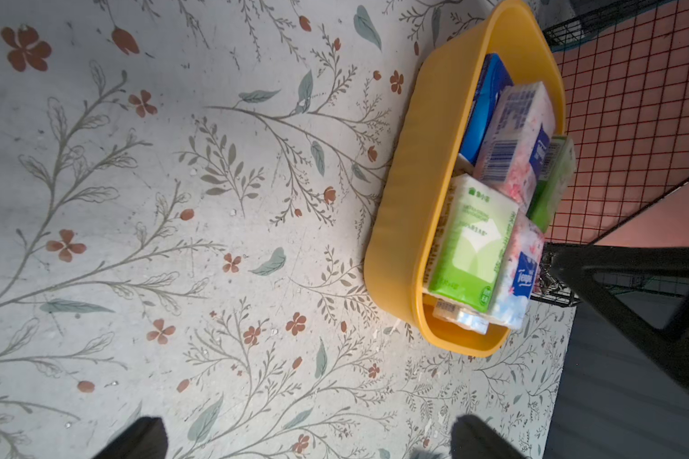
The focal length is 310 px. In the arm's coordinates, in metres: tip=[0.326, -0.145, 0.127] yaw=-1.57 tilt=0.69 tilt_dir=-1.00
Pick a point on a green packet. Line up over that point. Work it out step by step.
Green packet: at (478, 214)
Where the gripper would land: (199, 327)
Gap right in the picture ≈ 0.146 m
Gap up in the picture ≈ 0.064 m
Picture right, in the arm's axes = (cos(yaw), sin(yaw)) = (cos(-1.57), sin(-1.57)) = (0.001, -1.000)
Picture up, in the arm's axes = (-sin(yaw), cos(yaw)) = (1.000, 0.001)
Move = gap right × picture right + gap up × picture up = 0.146 × (0.001, -1.000) + 0.064 × (1.000, 0.001) = (0.064, -0.146) m
Target = tip + move = (0.326, -0.145) + (0.064, -0.146) = (0.390, -0.291) m
Length of the move = √(0.064² + (-0.146)²) = 0.159 m
Lined up before moving (within 0.02 m)? 0.159 ≥ 0.02, so no
